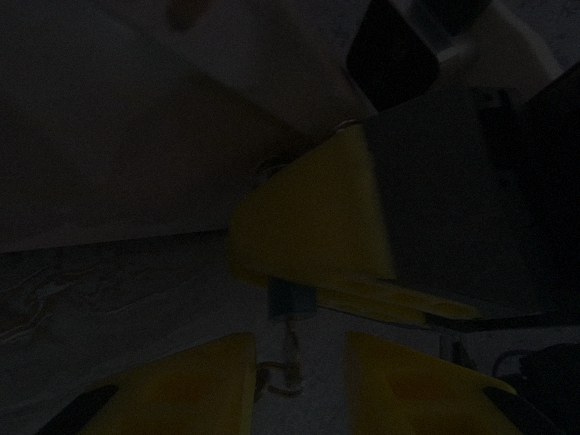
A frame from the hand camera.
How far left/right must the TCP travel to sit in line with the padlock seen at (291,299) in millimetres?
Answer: Left 2 millimeters.
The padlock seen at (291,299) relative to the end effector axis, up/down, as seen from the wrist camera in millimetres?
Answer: Up 18 millimeters.
